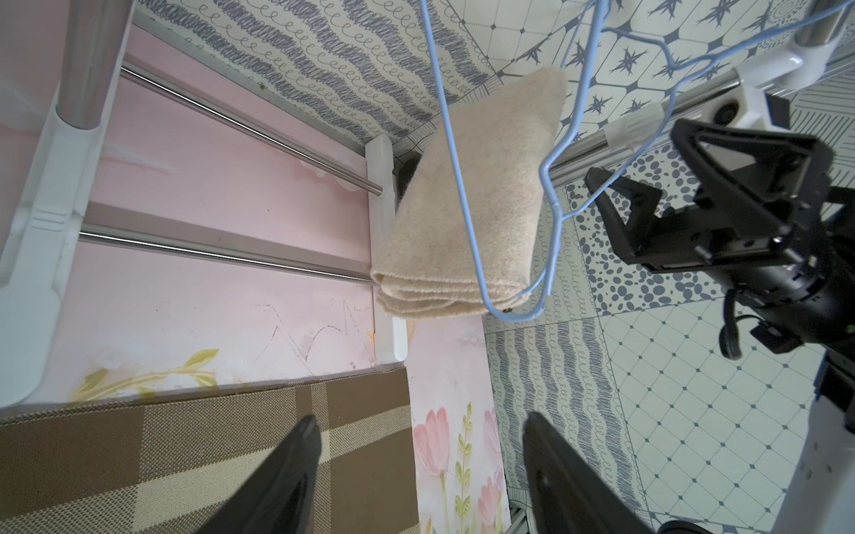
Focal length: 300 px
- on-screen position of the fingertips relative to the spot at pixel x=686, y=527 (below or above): above
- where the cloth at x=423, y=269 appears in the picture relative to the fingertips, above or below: above
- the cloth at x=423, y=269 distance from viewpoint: 11.4 in
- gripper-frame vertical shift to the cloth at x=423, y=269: down by 2.0 in
